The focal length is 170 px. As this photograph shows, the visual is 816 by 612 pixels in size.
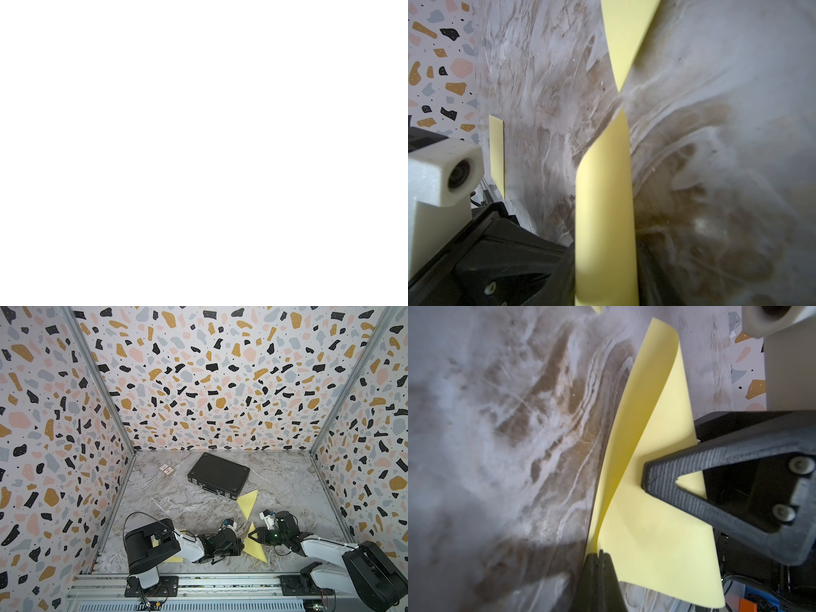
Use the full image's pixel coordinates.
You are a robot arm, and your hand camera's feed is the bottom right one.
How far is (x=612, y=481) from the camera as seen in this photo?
9.9cm

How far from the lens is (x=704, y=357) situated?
259 millimetres

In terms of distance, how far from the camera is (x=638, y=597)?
0.131m

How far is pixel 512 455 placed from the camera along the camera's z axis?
6.5cm

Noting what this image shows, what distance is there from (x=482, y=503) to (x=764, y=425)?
11.9cm

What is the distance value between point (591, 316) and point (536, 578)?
128 millimetres

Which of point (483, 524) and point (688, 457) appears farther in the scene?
point (688, 457)

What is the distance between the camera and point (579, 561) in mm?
89

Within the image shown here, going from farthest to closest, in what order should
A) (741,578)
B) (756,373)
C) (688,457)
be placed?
(756,373) > (741,578) > (688,457)

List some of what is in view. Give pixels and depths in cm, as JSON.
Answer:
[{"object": "sheet", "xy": [654, 544], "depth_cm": 10.4}]

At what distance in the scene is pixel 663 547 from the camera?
0.105 meters

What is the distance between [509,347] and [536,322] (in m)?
0.019

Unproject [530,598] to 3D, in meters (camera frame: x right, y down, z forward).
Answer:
(-0.035, 0.056, 0.069)

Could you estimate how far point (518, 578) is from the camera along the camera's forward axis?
66 mm

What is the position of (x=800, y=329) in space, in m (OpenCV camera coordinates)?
(0.091, -0.059, 0.094)

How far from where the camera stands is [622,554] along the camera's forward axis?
10.0cm

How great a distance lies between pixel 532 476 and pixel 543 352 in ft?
0.169

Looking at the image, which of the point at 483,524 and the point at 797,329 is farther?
the point at 797,329
